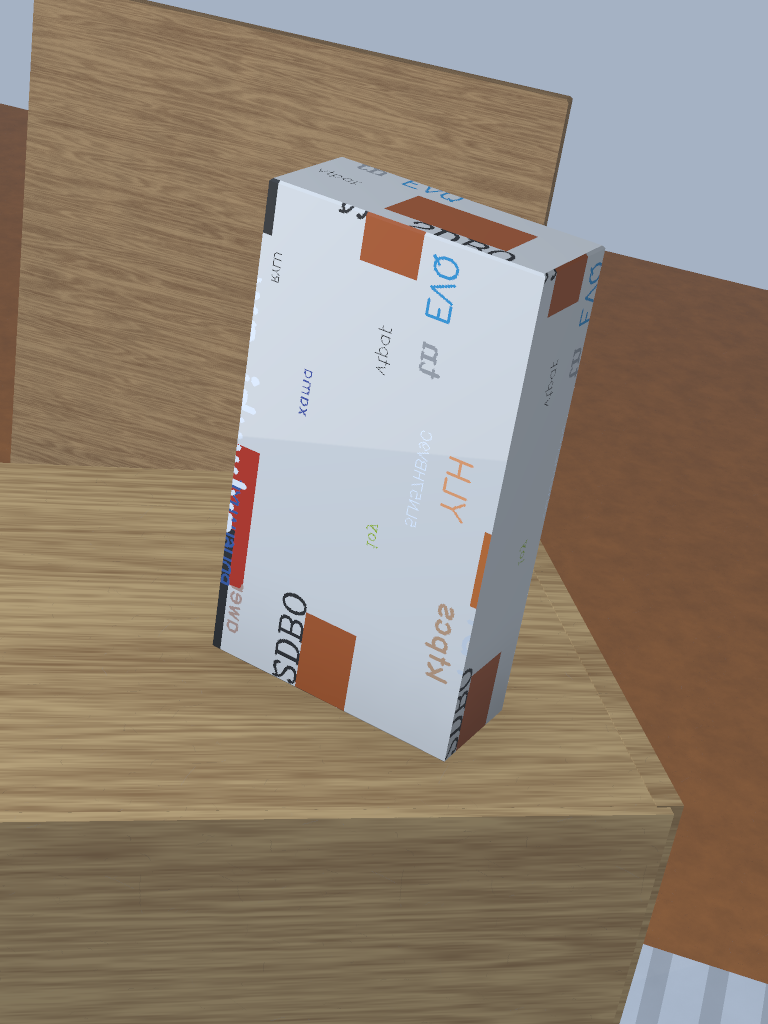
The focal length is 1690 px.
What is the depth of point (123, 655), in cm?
54.7
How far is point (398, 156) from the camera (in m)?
2.49
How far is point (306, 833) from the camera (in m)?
0.49
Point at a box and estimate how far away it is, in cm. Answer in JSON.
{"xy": [398, 445], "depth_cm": 49.0}
